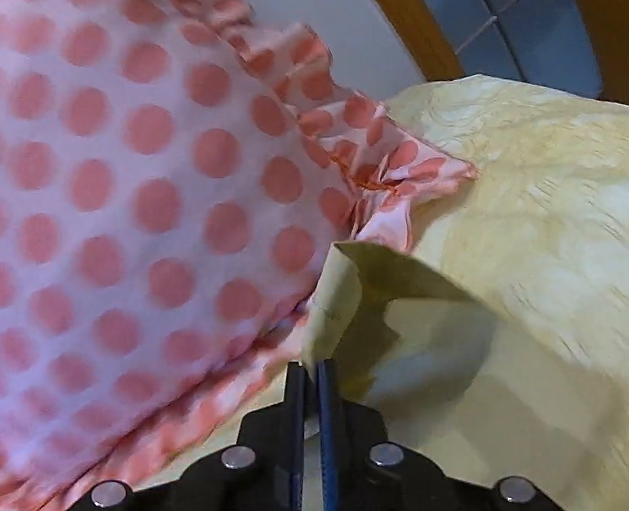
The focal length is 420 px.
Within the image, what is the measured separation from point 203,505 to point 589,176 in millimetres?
190

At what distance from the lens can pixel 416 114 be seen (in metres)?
0.285

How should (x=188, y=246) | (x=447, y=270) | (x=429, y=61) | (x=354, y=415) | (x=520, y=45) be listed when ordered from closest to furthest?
(x=354, y=415), (x=447, y=270), (x=188, y=246), (x=429, y=61), (x=520, y=45)

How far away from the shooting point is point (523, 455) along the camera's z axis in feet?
0.351

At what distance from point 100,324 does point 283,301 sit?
105mm

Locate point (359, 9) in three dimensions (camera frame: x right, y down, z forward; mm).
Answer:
(51, -280, 417)

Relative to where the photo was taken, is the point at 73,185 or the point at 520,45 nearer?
the point at 73,185

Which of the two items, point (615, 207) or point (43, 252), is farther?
point (43, 252)

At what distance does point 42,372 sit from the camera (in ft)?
0.673

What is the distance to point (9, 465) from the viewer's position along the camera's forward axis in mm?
222

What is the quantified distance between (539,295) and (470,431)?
0.188ft

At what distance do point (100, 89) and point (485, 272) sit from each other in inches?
8.44

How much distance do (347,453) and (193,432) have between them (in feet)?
0.523

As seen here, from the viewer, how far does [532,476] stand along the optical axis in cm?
10.0

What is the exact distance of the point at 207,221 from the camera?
8.55 inches

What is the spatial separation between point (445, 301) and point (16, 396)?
255mm

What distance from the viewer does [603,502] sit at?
0.080 metres

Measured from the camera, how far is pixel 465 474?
0.115 meters

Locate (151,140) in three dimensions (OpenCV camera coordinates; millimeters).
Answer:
(-86, -61, 205)

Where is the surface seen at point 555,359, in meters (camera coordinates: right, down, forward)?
(0.081, 0.034, 0.122)

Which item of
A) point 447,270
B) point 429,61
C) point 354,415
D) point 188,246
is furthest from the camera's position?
point 429,61

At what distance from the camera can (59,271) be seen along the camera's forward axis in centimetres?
19.7

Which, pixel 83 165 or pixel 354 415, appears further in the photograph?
pixel 83 165
